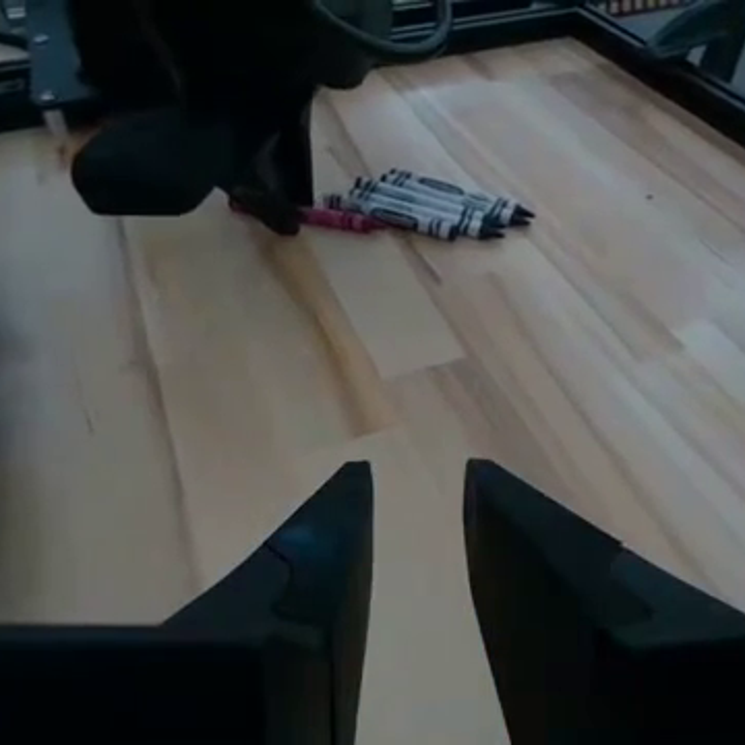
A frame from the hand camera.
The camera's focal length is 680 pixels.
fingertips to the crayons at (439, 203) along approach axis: 0.30 meters.
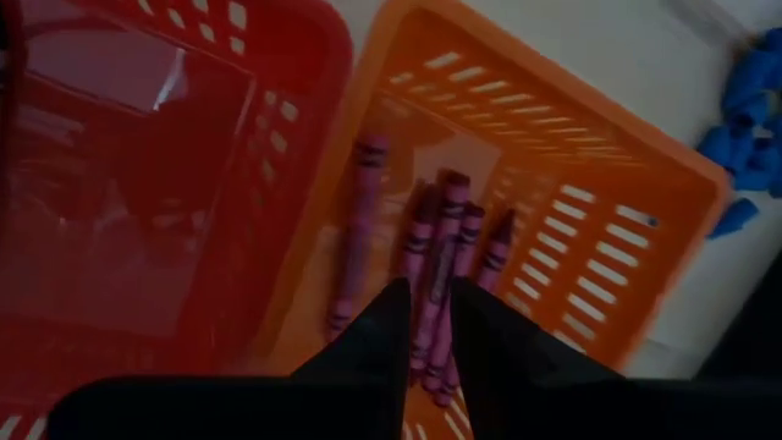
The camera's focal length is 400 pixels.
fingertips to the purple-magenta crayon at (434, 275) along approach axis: 0.04 meters.
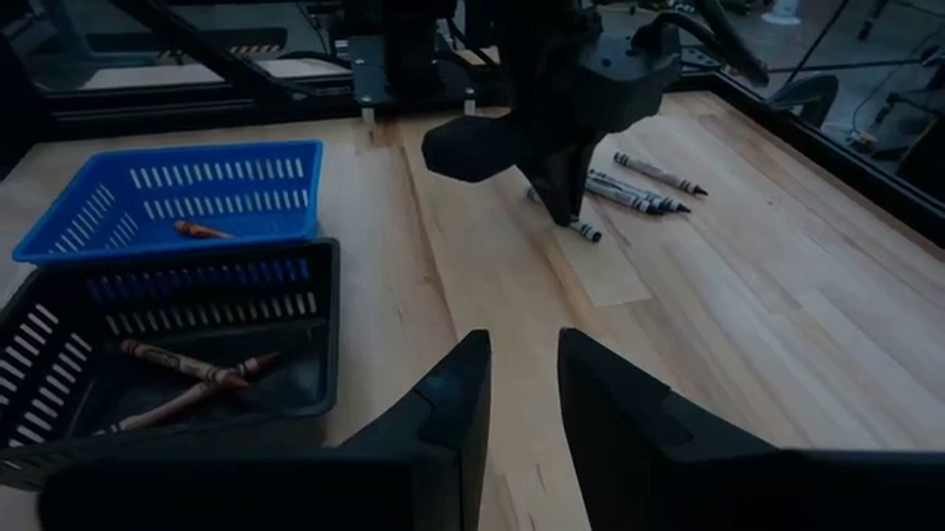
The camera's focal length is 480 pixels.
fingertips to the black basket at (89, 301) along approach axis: 0.14 meters.
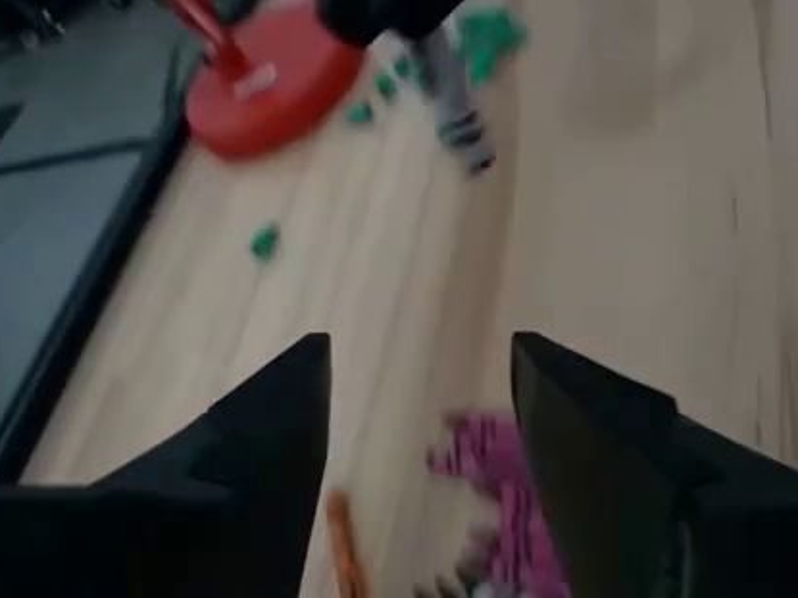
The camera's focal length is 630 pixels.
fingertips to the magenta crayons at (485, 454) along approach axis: 0.11 meters.
